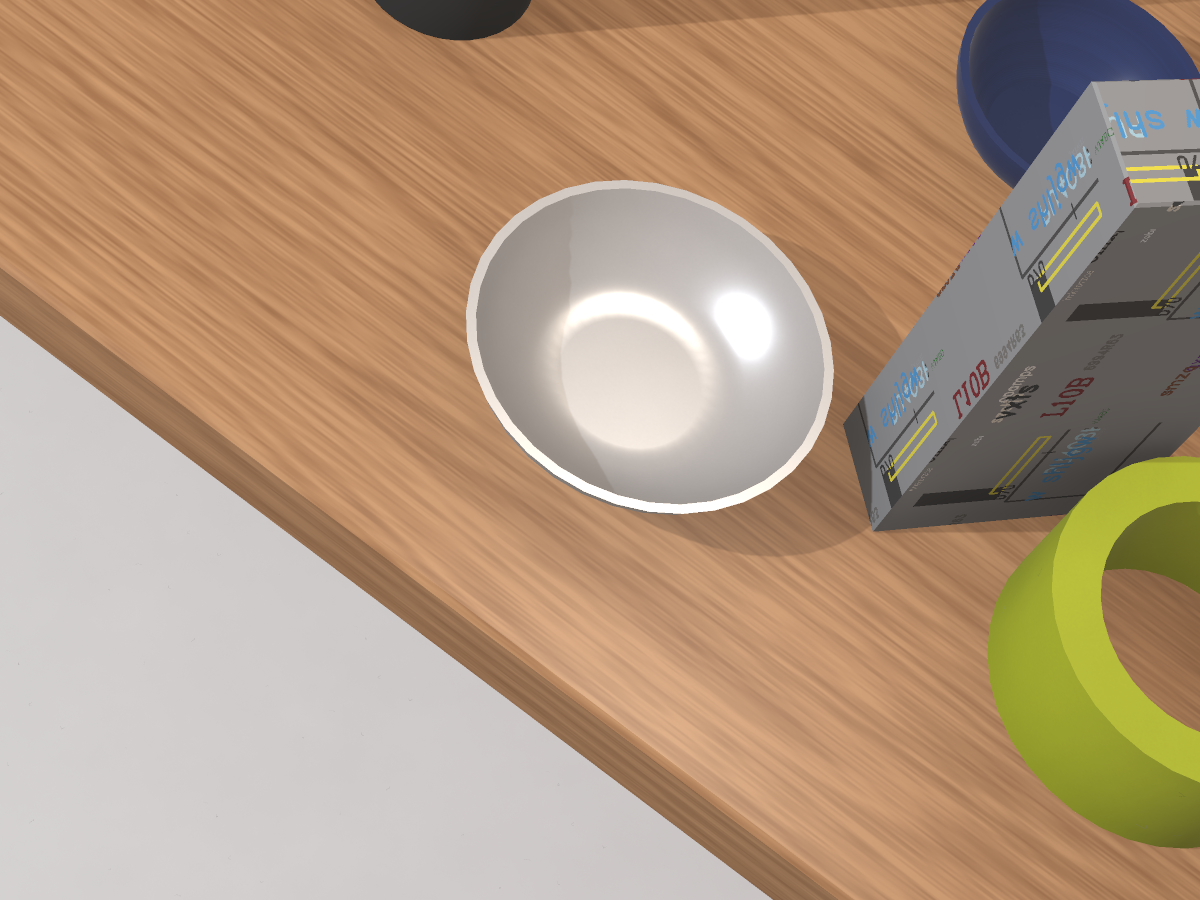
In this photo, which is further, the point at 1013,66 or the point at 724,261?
the point at 1013,66

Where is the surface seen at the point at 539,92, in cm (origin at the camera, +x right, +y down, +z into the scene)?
(-2.0, -11.5, 82.6)

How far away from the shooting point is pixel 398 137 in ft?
2.636

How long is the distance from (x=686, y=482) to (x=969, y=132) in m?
0.166

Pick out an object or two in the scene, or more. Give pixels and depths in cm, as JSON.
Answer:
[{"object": "bowl", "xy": [649, 347], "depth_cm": 78.7}]

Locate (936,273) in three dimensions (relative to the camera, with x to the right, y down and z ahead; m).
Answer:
(0.109, -0.057, 0.833)

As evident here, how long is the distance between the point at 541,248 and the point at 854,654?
15.4cm

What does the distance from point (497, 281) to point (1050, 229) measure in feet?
0.584

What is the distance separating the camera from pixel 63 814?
1553 mm

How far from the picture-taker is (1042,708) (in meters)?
0.741

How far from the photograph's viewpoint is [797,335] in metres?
0.781

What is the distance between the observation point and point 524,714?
1661 mm

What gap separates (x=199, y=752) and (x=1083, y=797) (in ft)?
3.068

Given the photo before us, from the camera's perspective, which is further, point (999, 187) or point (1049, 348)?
point (999, 187)

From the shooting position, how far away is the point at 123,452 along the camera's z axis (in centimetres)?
167.4

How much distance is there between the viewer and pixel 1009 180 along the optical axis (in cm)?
83.2

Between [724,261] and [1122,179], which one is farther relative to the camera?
[724,261]

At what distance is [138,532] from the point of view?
1.650m
